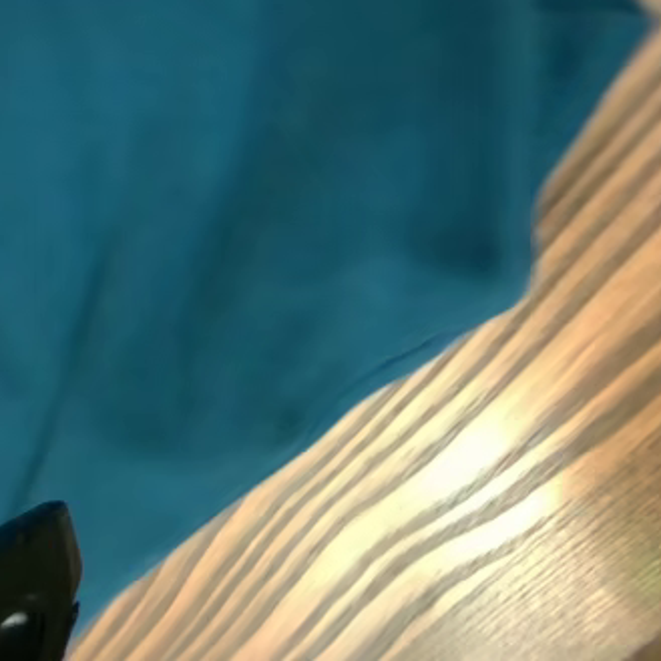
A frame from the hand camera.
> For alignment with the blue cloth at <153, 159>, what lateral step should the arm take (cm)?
Left: 5.9 centimeters.
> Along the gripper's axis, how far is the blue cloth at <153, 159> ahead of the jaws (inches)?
About 3.3 inches.
